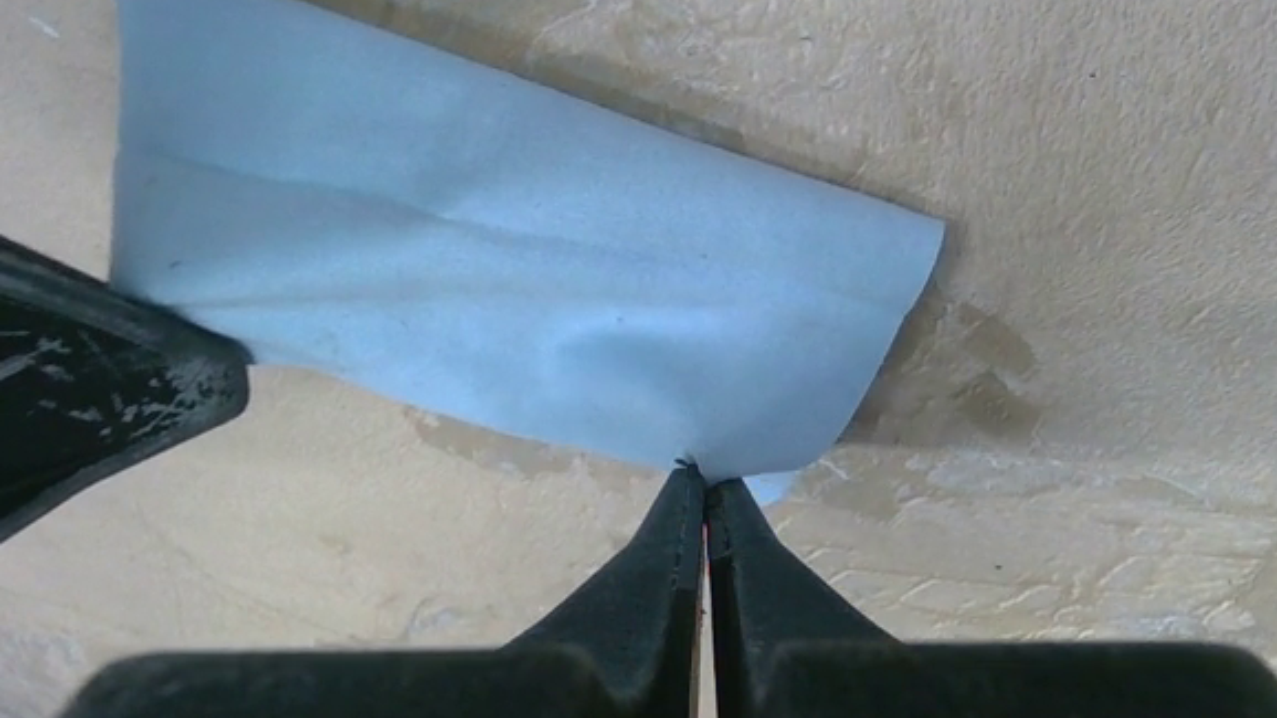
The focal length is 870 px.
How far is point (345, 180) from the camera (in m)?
0.136
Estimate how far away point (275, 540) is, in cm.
23.0
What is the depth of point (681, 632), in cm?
8.6
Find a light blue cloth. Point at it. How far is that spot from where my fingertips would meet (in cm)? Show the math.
Where the fingertips would meet: pixel (714, 495), depth ≈ 15.0 cm
Light blue cloth: pixel (405, 219), depth ≈ 13.6 cm
Ahead = object depth - fingertip depth = 13.6 - 15.0 = -1.4 cm
Right of the fingertips ≈ -4.8 cm
Down from the fingertips ≈ -4.5 cm
Straight-line distance = √(ahead² + right² + down²) = √((-1.4)² + (-4.8)² + (-4.5)²) = 6.7 cm
